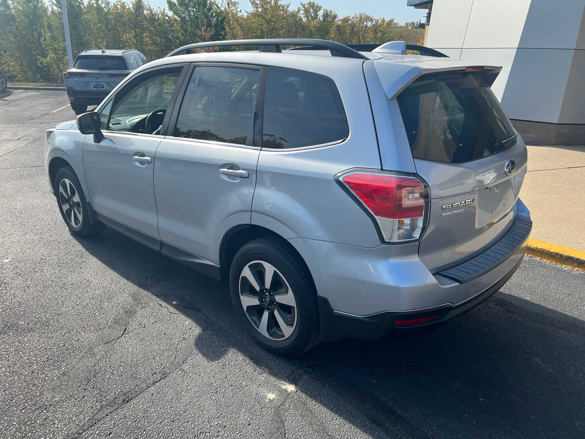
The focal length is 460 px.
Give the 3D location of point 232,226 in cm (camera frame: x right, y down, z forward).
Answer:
(-39, 5, 300)

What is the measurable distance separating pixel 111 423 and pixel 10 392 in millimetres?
717

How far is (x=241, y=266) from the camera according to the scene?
303cm

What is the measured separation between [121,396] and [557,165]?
7.51m

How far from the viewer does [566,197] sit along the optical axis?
6.03m

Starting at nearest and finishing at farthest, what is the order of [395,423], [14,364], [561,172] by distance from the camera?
[395,423] → [14,364] → [561,172]

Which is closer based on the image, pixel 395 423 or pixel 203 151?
pixel 395 423

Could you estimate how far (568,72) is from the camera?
8633 millimetres

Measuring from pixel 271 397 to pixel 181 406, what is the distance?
509 mm

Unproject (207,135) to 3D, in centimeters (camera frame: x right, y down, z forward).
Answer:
(-59, -58, 319)

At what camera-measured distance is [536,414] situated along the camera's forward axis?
2.54 m

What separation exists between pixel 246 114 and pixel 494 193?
160 centimetres

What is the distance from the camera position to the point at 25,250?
4.56m

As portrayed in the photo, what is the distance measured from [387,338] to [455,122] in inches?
49.5

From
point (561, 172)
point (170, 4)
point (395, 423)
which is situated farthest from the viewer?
point (170, 4)

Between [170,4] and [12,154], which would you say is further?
[170,4]

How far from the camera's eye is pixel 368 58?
8.47ft

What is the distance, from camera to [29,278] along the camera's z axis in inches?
158

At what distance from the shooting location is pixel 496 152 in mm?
2762

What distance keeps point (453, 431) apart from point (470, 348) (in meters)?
0.83

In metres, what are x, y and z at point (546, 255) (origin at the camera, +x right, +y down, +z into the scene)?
(2.50, 0.35, 4.53)

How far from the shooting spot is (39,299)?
12.1ft
